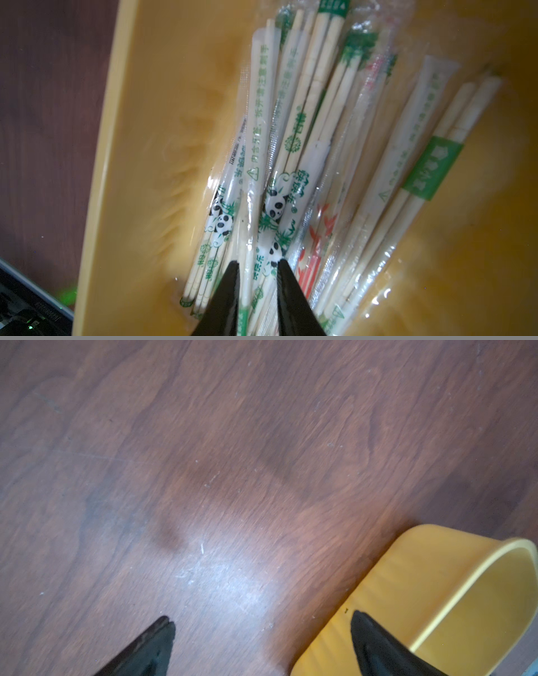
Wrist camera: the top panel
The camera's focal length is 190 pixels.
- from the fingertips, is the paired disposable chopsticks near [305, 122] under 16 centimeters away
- yes
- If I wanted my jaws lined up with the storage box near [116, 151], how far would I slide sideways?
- 2.1 inches to the left
